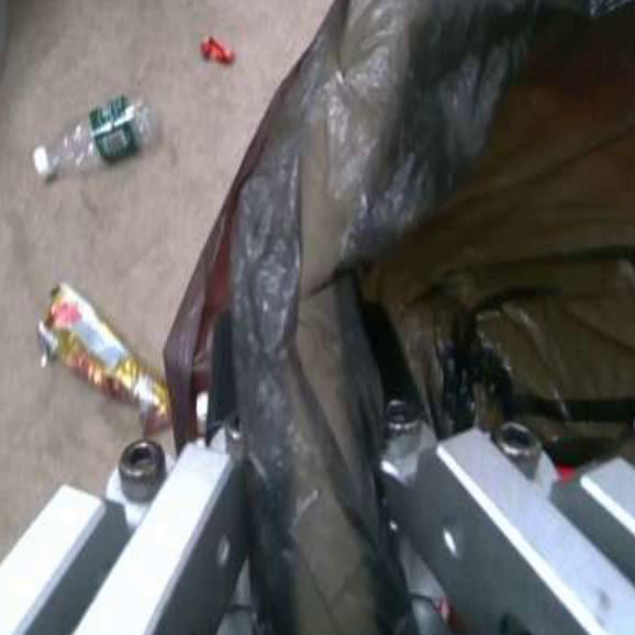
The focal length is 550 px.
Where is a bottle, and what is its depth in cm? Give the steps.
Position in the image: (115, 131)
Opposite edges: (36, 170), (150, 113)
Size in the image = √((150 − 36)² + (170 − 113)²) = 127 px
Real size ≈ 18.8 cm
Depth = focal length × real size ÷ size in the image = 550 × 18.8 ÷ 127 = 81.4 cm
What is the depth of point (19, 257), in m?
0.797
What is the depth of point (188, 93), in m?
0.903
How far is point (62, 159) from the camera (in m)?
0.852
